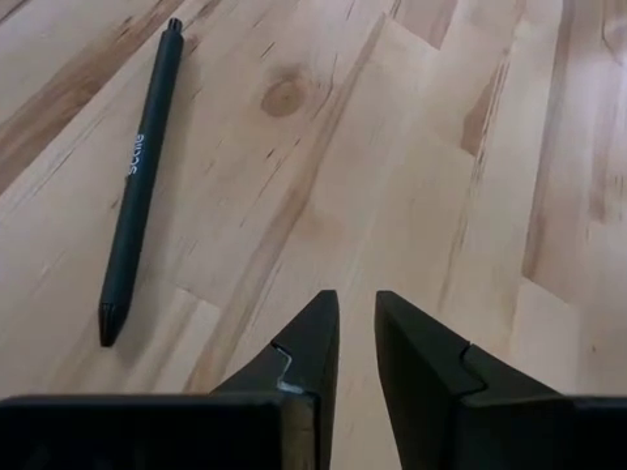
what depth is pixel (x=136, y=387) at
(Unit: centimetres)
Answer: 14.5 centimetres
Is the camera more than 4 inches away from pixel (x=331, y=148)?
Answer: Yes
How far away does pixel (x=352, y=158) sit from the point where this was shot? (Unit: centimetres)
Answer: 21.4 centimetres
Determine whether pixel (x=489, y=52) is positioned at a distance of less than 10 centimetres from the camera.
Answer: No
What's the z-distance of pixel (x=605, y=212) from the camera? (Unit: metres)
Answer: 0.274 metres
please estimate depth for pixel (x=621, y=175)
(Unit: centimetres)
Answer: 29.6 centimetres
